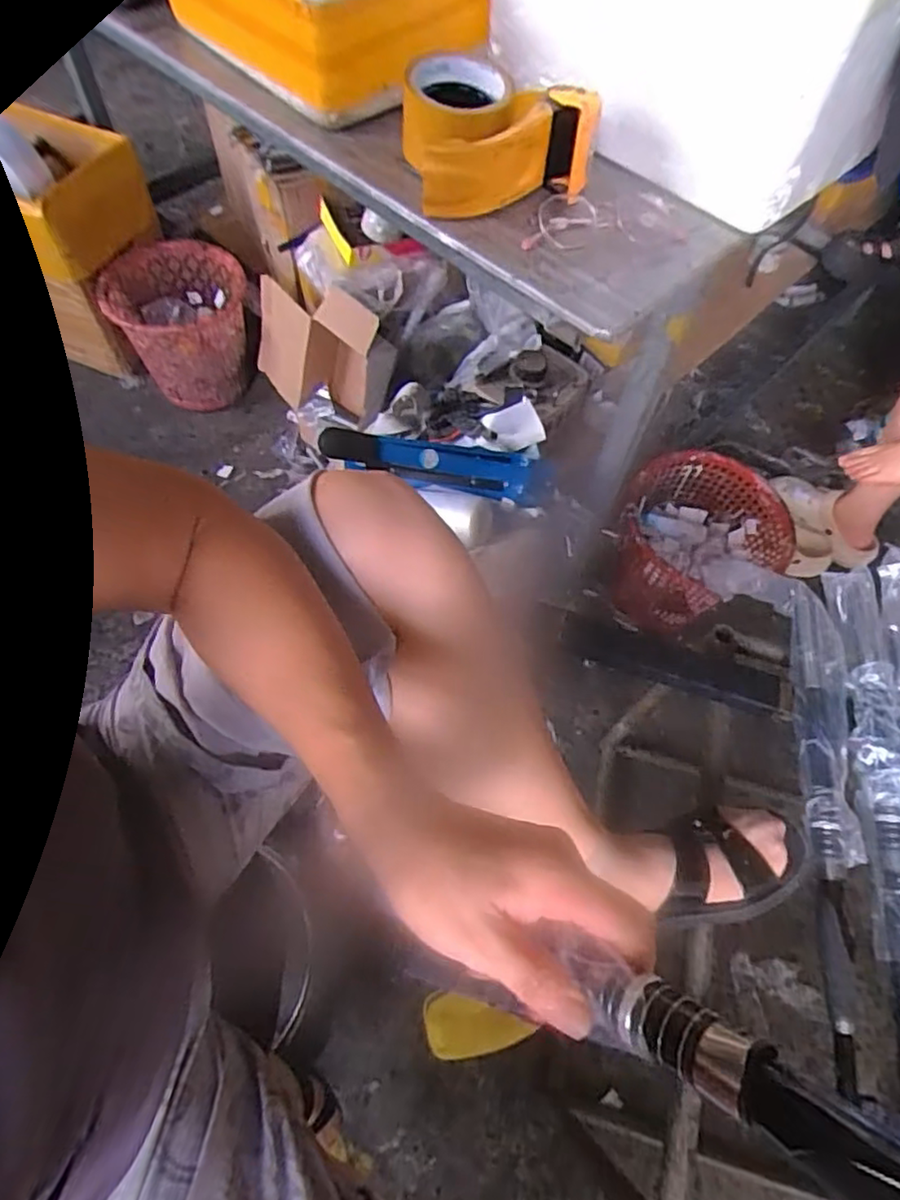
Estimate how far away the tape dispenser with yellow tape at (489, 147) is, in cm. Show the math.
Edges: (402, 128), (598, 128)
Actual span ≈ 17.3 cm
Span in the image = 598 − 402 = 196 px
Focal length ≈ 640 px
Depth = focal length × actual span ÷ span in the image = 640 × 17.3 ÷ 196 = 56.5 cm
